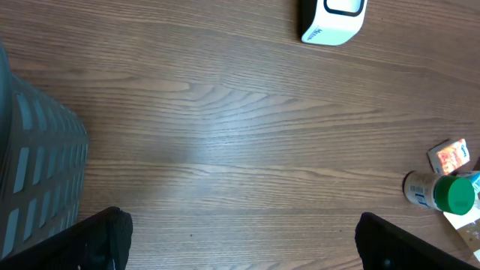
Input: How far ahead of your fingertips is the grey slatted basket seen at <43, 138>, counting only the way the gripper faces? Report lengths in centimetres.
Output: 8.4 cm
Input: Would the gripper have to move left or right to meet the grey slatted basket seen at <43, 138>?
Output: Left
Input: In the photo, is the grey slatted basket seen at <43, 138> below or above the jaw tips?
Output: Above
